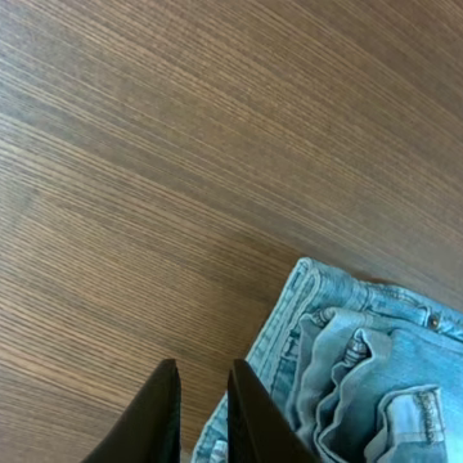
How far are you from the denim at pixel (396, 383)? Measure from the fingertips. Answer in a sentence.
The denim at pixel (396, 383) lies roughly 0.215 m from the fingertips.
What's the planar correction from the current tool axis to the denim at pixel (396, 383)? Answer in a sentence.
It's 0.120 m right and 0.129 m down in the gripper's frame.
